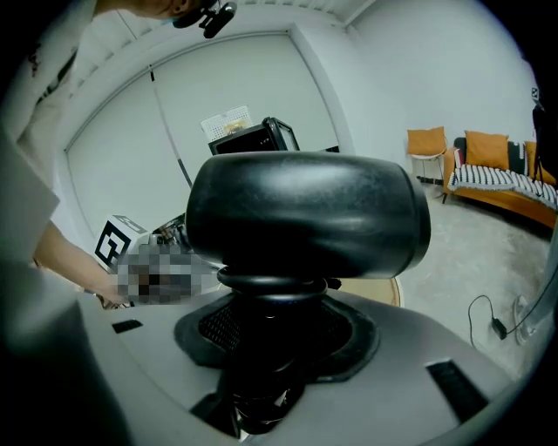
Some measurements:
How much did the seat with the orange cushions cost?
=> The photo doesn't show what it cost, so I can't tell.
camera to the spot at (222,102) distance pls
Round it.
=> It's about 100 centimeters away.
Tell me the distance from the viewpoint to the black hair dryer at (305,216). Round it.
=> Maybe 6 centimeters.
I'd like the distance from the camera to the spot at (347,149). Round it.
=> The camera is 136 centimeters from the spot at (347,149).
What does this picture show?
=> A fisheye view of a pale-walled room with a large black barrel-shaped object up close, a person's arm at the left, and a seat with orange cushions in the background at the right.
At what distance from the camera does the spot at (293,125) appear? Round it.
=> Roughly 124 centimeters.
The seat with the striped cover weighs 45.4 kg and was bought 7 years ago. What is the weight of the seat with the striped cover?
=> It weighs 45.4 kg.
